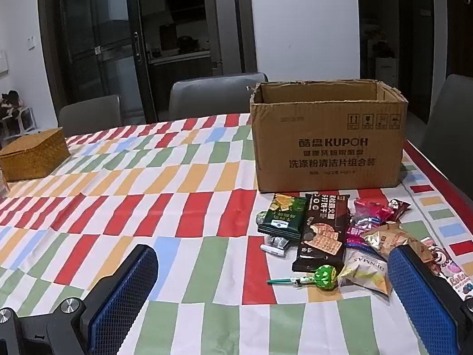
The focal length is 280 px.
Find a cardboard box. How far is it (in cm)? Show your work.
Location: (327, 137)
Edges: (252, 138), (405, 132)
Apparent size = √((405 - 252)² + (138 - 132)²) = 153 px
Real size ≈ 22.7 cm
Depth = focal length · real size / apparent size = 280 · 22.7 / 153 = 41.5 cm
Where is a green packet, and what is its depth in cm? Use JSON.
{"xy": [281, 214], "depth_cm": 35.1}
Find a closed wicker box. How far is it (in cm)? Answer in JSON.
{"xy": [32, 153], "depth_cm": 54.7}
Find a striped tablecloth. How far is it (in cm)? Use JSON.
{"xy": [139, 203], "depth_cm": 44.6}
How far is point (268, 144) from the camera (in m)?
0.405
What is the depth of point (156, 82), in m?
3.426
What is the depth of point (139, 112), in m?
1.765
